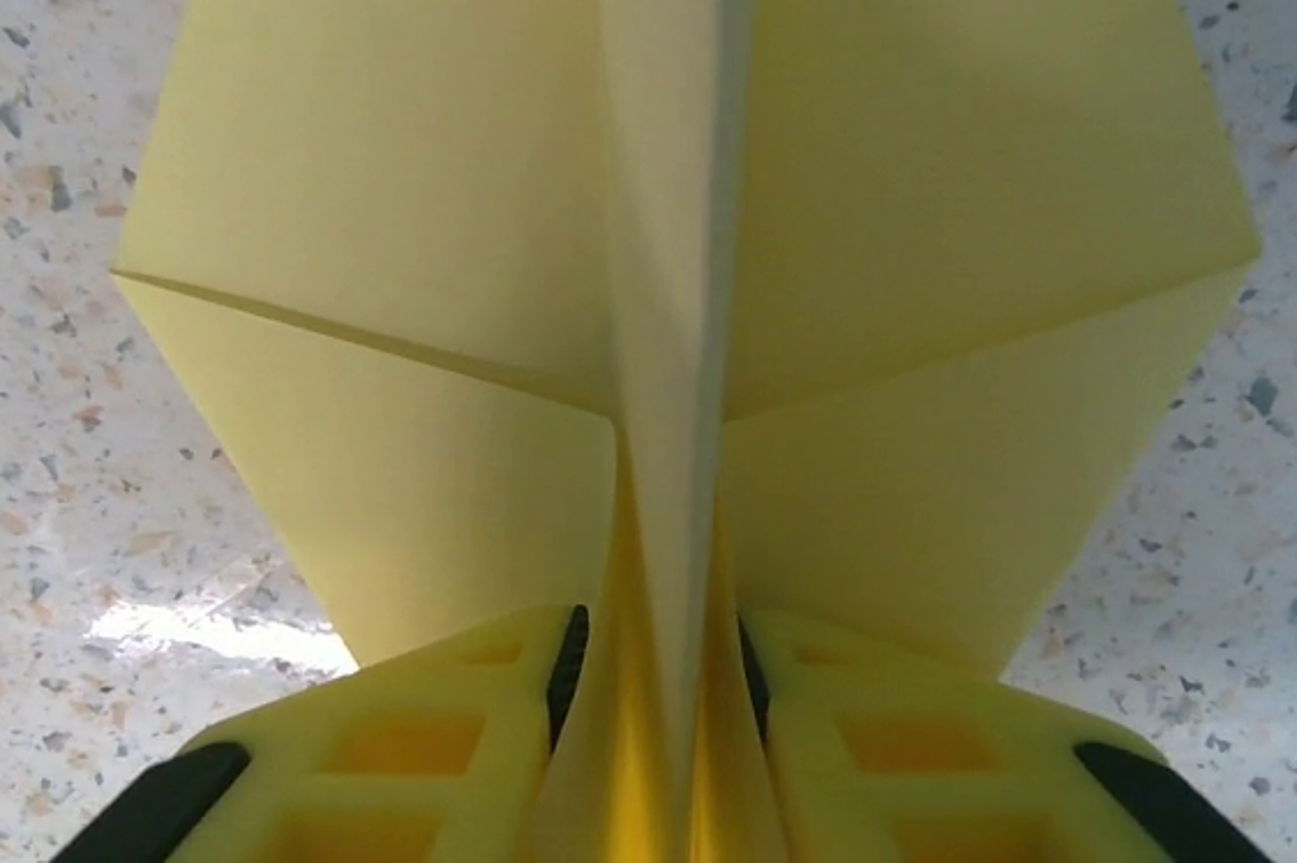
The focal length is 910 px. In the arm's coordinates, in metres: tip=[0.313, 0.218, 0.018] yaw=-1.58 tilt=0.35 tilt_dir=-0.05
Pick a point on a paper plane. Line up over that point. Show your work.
Paper plane: at (432, 171)
Where the gripper would land: (655, 653)
Offset right in the picture ≈ -0.021 m
Offset up in the picture ≈ 0.050 m
Picture right, in the arm's axes = (cos(yaw), sin(yaw)) = (cos(-1.58), sin(-1.58)) = (-0.009, -1.000)
Picture up, in the arm's axes = (-sin(yaw), cos(yaw)) = (1.000, -0.009)
Move = offset right × picture right + offset up × picture up = -0.021 × (-0.009, -1.000) + 0.050 × (1.000, -0.009) = (0.050, 0.021) m
Target = tip + move = (0.313, 0.218) + (0.050, 0.021) = (0.363, 0.239) m
Distance to move = √(0.050² + 0.021²) = 0.054 m
Lined up before the move (within 0.02 m)? 0.054 ≥ 0.02, so no
